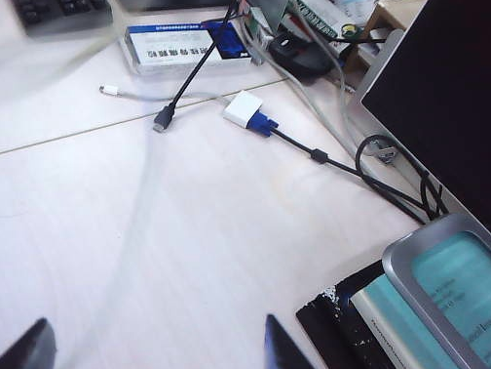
The distance separating the large monitor seen at column 438, row 96 from the fingertips is 356 millimetres.
